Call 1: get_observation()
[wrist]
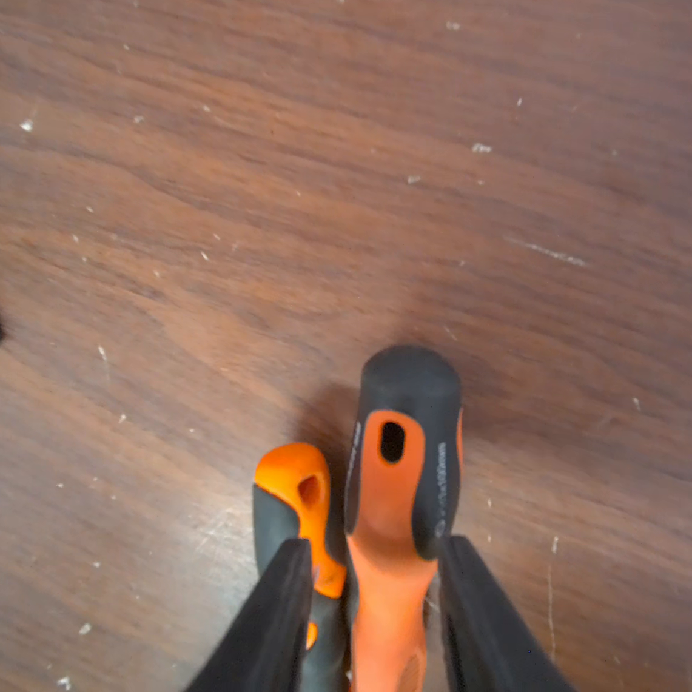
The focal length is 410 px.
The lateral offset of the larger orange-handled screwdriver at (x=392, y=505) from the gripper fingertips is 4 millimetres right.
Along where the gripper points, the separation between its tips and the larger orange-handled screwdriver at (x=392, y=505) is 10 millimetres.
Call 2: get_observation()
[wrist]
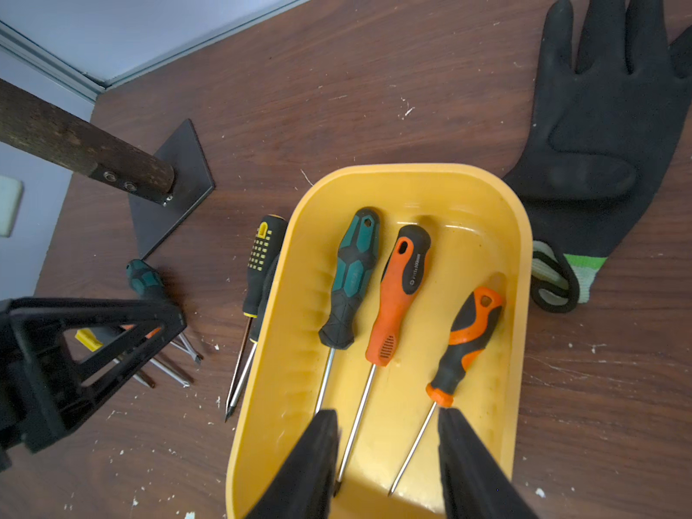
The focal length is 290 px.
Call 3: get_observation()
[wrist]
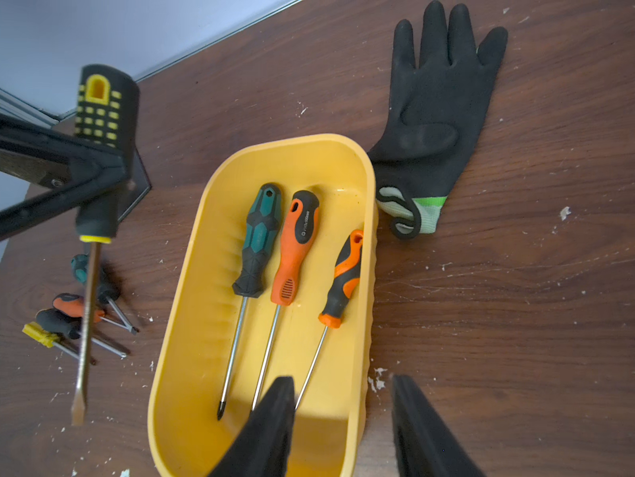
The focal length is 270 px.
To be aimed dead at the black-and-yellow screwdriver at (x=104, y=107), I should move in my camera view up.
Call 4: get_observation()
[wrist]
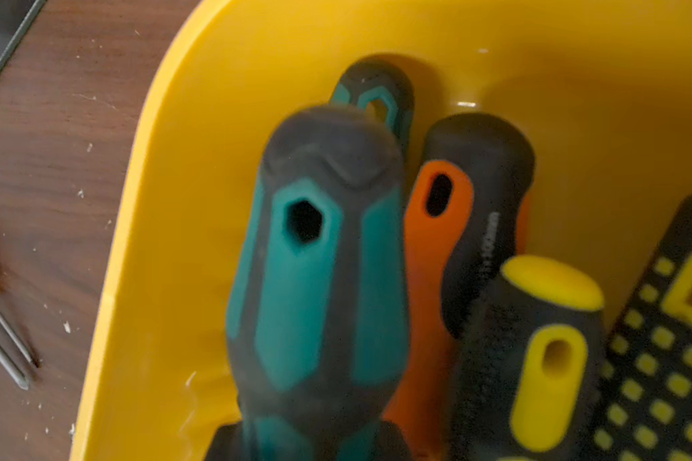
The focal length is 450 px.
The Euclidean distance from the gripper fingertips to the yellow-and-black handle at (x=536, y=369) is 47 millimetres.
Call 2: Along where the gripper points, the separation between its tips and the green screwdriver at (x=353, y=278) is 139 millimetres.
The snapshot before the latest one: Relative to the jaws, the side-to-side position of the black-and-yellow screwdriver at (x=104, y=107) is 137 millimetres left.
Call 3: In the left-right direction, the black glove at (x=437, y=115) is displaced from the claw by 92 millimetres right.
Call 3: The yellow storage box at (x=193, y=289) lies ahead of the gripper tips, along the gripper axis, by 130 millimetres.
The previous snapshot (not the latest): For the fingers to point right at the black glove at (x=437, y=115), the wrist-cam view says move up.
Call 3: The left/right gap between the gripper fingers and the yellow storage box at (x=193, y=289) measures 129 millimetres left.
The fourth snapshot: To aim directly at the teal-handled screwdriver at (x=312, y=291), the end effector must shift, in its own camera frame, up.
